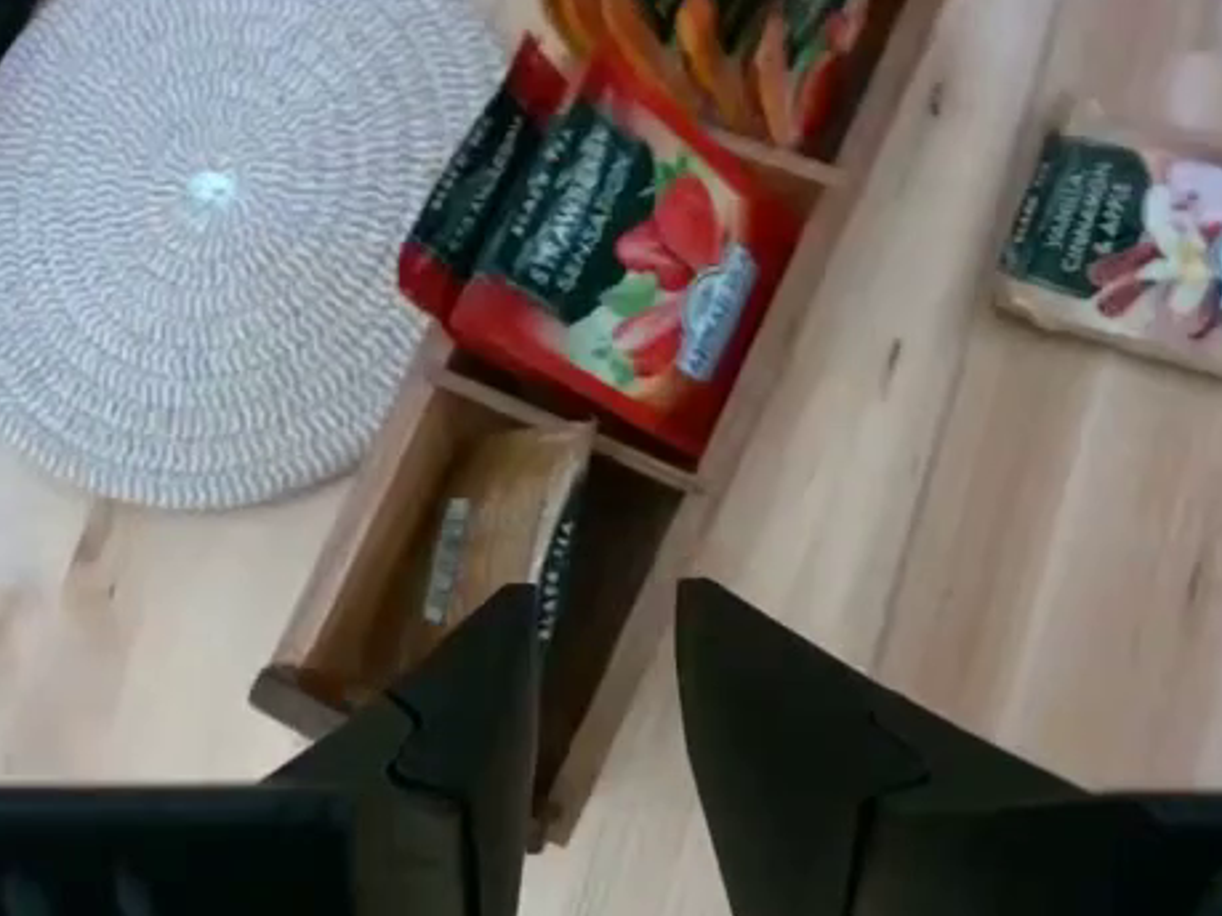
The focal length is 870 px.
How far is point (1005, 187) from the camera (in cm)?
23.3
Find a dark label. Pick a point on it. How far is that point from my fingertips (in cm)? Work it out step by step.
Where the fingertips would meet: at (613, 625), depth ≈ 11.0 cm
Dark label: at (1079, 214), depth ≈ 22.4 cm
Ahead = object depth - fingertip depth = 22.4 - 11.0 = 11.4 cm
Right of the fingertips ≈ 13.3 cm
Down from the fingertips ≈ -8.7 cm
Total distance = sqrt(ahead^2 + right^2 + down^2) = sqrt(11.4^2 + 13.3^2 + (-8.7)^2) = 19.6 cm
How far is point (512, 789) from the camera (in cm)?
8.1
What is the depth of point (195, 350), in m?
0.26
